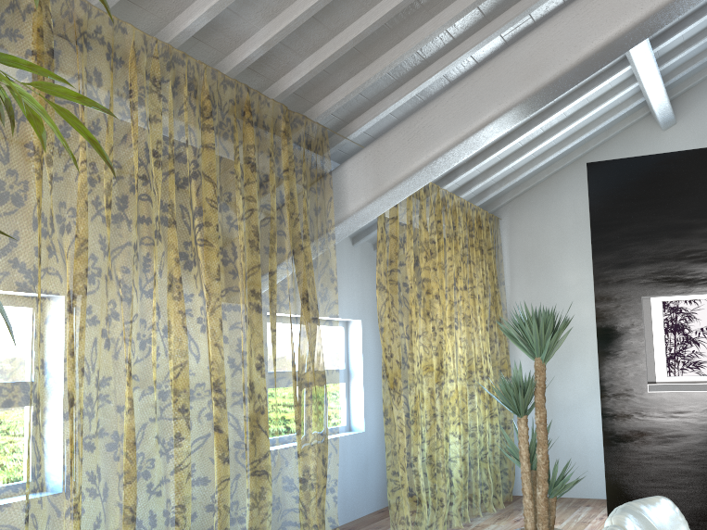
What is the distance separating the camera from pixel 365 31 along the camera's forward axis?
411 centimetres

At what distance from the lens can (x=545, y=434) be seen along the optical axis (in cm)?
448

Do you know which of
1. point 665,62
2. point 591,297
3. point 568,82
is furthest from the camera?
point 591,297

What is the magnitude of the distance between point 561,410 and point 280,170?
13.1 ft

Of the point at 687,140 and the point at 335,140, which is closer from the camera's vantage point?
the point at 335,140

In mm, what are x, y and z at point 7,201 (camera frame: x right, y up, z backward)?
(-3180, 583, -7632)

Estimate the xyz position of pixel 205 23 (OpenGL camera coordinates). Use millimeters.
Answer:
(-632, 1030, -3533)

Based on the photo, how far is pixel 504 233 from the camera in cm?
774

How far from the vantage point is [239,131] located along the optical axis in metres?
8.12

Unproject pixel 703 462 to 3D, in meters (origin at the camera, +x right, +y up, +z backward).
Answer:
(2.27, -1.28, -5.28)

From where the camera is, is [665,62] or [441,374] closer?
[665,62]

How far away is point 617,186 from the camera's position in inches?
224

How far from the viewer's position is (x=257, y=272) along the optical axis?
12.6 metres

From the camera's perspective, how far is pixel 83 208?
1193 centimetres

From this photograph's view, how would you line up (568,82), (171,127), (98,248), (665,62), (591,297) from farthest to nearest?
(171,127)
(98,248)
(591,297)
(665,62)
(568,82)

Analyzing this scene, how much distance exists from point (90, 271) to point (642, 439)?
4.97 meters

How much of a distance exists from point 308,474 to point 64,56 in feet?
23.6

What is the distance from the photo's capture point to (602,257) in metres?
5.69

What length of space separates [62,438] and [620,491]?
470 centimetres

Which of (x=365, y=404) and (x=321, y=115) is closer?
(x=321, y=115)

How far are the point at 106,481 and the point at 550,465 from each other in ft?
13.1

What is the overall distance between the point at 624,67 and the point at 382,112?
7.14 feet

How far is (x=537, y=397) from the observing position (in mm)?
4505
